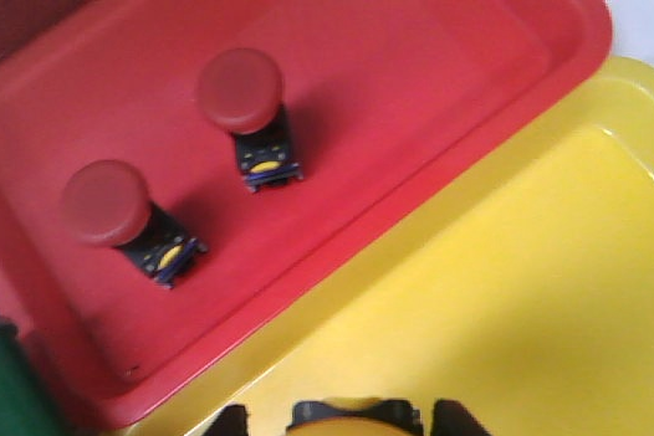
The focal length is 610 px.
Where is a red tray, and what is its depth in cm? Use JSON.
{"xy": [405, 90], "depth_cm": 34.0}
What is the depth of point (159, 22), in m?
0.367
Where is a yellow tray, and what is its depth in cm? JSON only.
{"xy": [557, 295], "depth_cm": 30.3}
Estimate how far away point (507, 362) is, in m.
0.298
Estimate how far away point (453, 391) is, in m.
0.298
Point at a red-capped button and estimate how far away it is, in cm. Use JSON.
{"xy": [239, 90], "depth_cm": 26.7}
